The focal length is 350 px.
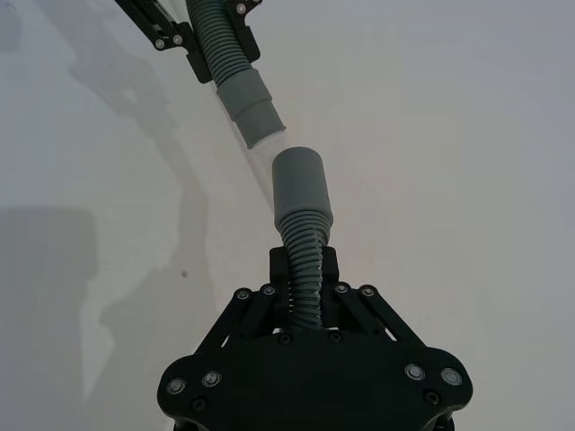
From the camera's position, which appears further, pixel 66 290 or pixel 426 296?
pixel 426 296

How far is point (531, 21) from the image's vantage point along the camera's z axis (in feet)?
1.463

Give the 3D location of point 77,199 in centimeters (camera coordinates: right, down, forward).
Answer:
(-13.9, -1.0, 23.1)

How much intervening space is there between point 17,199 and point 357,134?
1.033 feet

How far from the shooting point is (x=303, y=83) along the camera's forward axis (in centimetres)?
41.4

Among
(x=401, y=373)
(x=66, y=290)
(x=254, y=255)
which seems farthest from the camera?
(x=254, y=255)

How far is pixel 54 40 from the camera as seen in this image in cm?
27.4

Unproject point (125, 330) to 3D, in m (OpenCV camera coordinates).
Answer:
(-0.101, 0.071, 0.216)

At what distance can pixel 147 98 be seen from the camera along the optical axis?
317mm

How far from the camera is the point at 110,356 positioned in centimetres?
20.4

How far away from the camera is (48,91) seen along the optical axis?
0.252m

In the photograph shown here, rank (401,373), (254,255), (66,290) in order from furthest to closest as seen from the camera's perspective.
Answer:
(254,255), (66,290), (401,373)

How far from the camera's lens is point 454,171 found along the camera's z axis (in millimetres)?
376

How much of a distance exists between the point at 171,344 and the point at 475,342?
0.299 meters

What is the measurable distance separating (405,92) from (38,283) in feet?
1.246

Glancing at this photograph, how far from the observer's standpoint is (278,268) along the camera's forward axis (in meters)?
0.154

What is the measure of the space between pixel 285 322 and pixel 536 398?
336mm

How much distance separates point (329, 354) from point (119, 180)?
0.214m

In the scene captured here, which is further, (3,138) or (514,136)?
(514,136)

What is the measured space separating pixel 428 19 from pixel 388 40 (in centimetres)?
5.6

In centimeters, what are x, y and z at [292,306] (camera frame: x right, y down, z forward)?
(0.1, 3.9, 15.0)

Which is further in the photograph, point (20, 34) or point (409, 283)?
point (409, 283)
